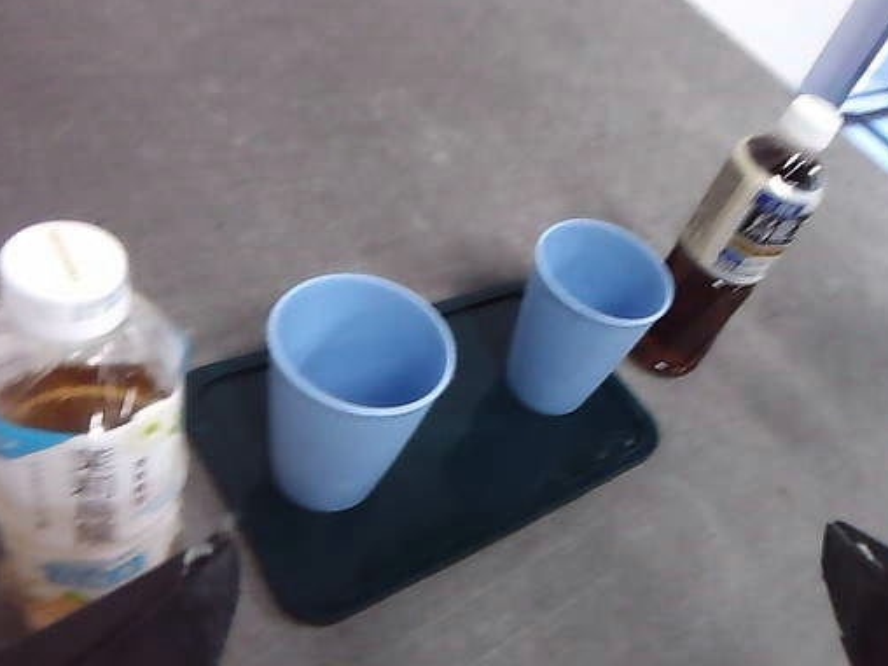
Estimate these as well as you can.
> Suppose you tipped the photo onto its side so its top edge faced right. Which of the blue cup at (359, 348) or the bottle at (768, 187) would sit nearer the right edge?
the bottle
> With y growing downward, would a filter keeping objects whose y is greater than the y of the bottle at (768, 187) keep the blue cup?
yes
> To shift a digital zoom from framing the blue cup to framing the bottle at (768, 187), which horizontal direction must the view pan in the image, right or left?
right
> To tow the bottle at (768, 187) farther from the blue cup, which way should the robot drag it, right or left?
right
